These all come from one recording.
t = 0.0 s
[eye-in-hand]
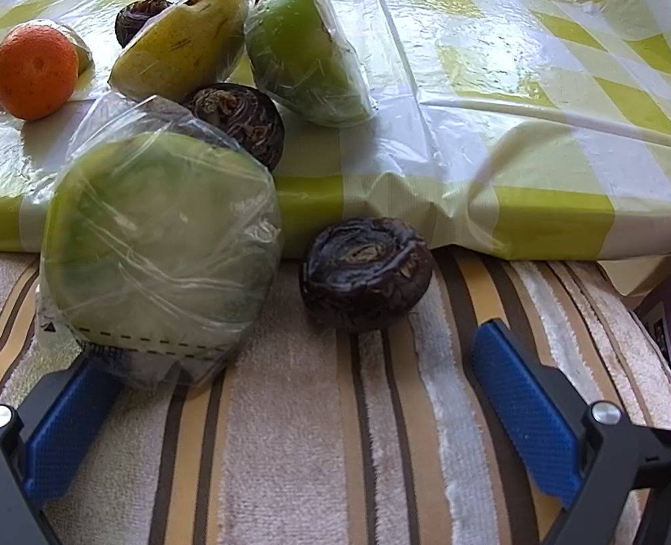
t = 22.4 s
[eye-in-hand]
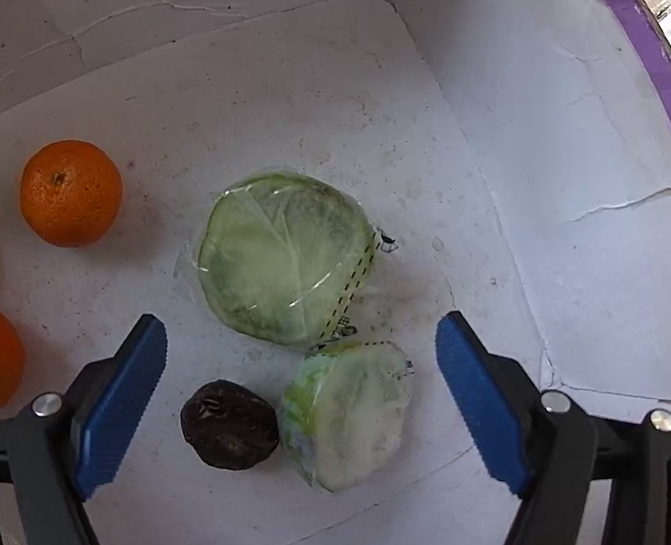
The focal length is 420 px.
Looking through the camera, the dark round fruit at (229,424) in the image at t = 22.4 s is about 5 inches away.
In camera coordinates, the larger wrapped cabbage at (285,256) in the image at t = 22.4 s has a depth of 5 inches.
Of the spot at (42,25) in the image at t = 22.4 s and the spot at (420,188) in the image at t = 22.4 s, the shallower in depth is the spot at (42,25) in the image at t = 22.4 s.
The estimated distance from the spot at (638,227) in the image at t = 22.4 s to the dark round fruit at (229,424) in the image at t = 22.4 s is 7 inches.
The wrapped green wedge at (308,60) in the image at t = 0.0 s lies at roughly 4 inches from the camera.
